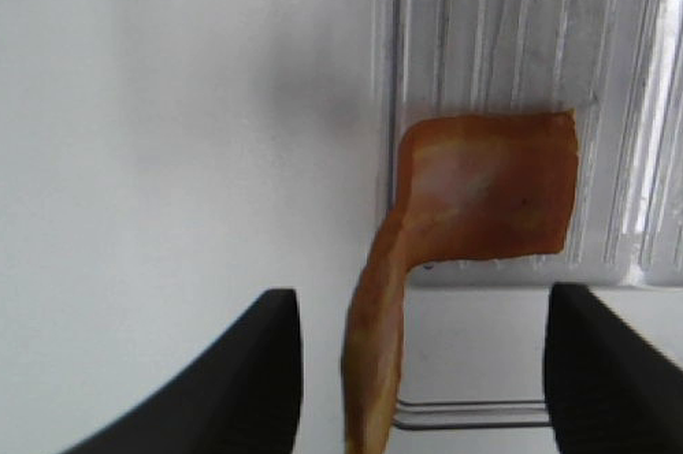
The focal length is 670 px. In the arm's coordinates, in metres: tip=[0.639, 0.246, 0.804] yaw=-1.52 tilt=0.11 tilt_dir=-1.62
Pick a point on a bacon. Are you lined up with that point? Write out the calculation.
Bacon: at (485, 189)
Where the gripper would land: (388, 181)
Gap right in the image ~ 0.027 m
Gap up in the image ~ -0.002 m
Image right, in the arm's axes = (cos(yaw), sin(yaw)) = (cos(-1.52), sin(-1.52)) = (0.051, -0.999)
Image up, in the arm's axes = (-sin(yaw), cos(yaw)) = (0.999, 0.051)
Move = gap right * image right + gap up * image up = 0.027 * (0.051, -0.999) + (-0.002) * (0.999, 0.051) = (-0.001, -0.027) m
Goal = tip + move = (0.639, 0.246) + (-0.001, -0.027) = (0.638, 0.219) m
Distance to move = sqrt((-0.001)**2 + (-0.027)**2) = 0.027 m
Lined up (within 0.02 m)? 0.027 >= 0.02, so no
